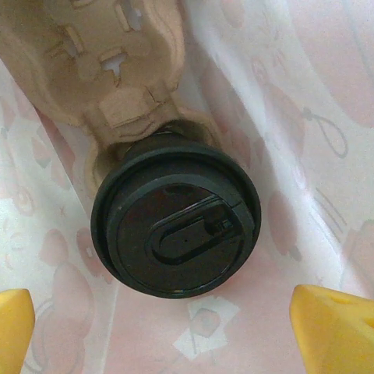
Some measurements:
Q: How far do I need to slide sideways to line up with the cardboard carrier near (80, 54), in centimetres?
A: Left by 5.6 centimeters
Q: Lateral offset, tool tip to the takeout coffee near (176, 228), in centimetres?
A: Right by 0.7 centimeters
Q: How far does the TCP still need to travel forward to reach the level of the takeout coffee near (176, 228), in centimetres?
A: 5.3 centimeters
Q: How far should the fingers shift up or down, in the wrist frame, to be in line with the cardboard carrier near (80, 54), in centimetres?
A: Up by 6.5 centimeters
